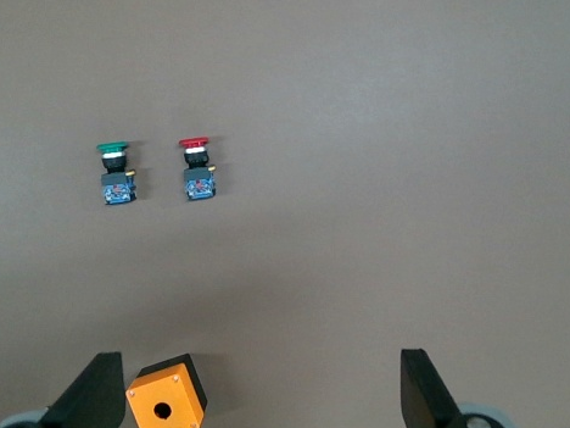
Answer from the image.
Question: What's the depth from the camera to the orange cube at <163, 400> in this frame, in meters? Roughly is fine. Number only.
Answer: 0.60

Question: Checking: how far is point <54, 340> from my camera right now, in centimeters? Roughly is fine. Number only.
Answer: 66

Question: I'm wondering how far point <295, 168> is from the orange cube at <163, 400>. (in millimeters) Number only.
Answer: 335

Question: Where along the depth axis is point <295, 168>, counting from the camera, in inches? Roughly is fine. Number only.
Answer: 25

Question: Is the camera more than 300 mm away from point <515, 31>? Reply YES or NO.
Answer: YES

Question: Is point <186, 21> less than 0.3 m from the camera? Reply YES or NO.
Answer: NO

